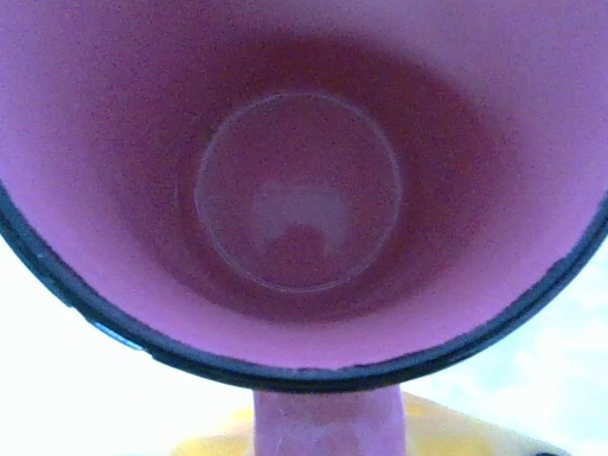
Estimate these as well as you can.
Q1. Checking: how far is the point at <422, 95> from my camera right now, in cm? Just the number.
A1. 10.2

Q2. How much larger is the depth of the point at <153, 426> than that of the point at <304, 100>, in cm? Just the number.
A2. 11.7

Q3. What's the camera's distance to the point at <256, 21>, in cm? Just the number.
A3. 10.2

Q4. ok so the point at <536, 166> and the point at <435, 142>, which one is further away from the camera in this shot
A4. point at <435, 142>

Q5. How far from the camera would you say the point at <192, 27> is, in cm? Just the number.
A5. 9.4

